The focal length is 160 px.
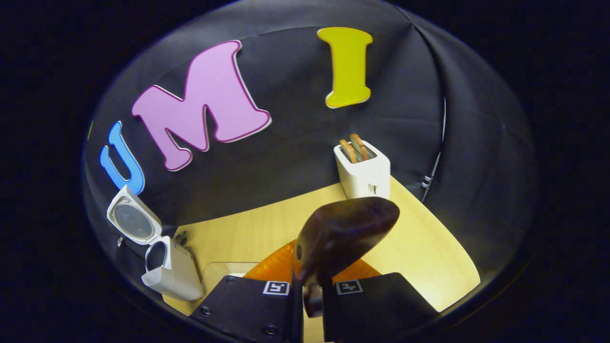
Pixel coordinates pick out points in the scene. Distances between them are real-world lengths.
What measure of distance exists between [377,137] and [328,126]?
205 millimetres

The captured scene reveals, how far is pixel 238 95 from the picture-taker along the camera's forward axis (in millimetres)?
282

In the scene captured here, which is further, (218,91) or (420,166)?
(420,166)

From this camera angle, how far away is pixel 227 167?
1.380 feet

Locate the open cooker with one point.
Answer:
(169,269)

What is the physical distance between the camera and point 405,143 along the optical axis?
48.6 cm

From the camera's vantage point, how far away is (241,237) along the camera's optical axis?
485mm

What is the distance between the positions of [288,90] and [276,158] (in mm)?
233

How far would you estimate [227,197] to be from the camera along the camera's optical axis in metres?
0.514

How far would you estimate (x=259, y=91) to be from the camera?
29.8cm

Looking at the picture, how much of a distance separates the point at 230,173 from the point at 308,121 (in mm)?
295

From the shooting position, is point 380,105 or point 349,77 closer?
point 349,77

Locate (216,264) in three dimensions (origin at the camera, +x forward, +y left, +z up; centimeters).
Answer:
(28.0, 22.9, -25.9)

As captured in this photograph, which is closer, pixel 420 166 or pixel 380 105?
pixel 380 105

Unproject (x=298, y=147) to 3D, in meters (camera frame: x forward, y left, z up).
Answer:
(0.462, 0.022, 0.099)

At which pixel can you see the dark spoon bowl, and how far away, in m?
(345, 233), 0.052 m

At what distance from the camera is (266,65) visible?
0.254 m

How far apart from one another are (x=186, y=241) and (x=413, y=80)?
1.205 m

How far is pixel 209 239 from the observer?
0.498m
